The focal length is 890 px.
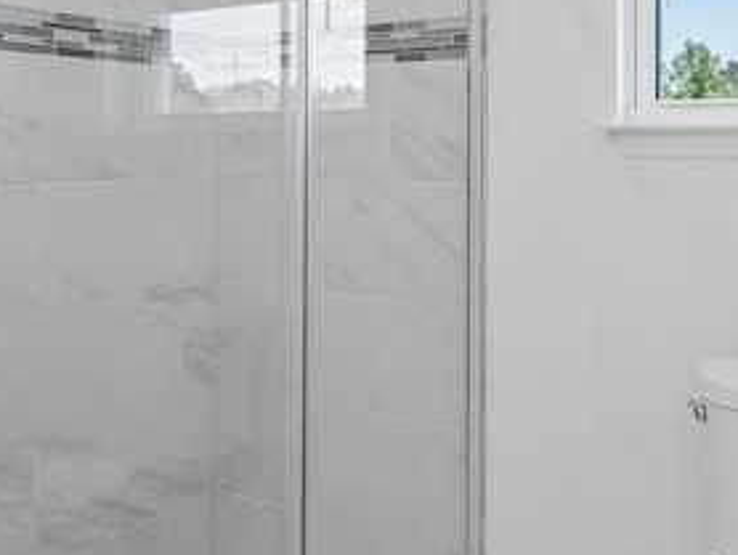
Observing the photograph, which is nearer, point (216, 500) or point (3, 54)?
point (3, 54)

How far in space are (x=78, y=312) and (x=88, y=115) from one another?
0.80ft

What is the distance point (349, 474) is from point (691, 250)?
0.74 m

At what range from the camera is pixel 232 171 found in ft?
4.38

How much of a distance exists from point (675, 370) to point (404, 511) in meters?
0.58

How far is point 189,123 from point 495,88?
0.77 meters

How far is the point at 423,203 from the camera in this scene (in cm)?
173

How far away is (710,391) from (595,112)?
1.90ft

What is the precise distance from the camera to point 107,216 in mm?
1221

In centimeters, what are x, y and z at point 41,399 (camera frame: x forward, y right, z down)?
(121, -38, 14)

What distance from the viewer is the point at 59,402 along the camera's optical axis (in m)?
1.23

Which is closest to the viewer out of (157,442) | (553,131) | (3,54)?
(3,54)

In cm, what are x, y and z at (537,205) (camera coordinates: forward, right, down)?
(181, 35, -15)

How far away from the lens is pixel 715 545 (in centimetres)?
152

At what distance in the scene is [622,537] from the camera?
5.91 feet

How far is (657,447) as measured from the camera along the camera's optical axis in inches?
67.8

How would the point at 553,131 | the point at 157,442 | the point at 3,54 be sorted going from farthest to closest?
the point at 553,131
the point at 157,442
the point at 3,54

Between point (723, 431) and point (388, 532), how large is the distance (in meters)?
0.65

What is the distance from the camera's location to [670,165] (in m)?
1.62

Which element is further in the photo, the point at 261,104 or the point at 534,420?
the point at 534,420

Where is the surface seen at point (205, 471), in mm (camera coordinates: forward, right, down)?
(1395, -219, 265)

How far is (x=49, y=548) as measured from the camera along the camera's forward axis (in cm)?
126

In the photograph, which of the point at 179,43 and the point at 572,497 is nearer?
the point at 179,43
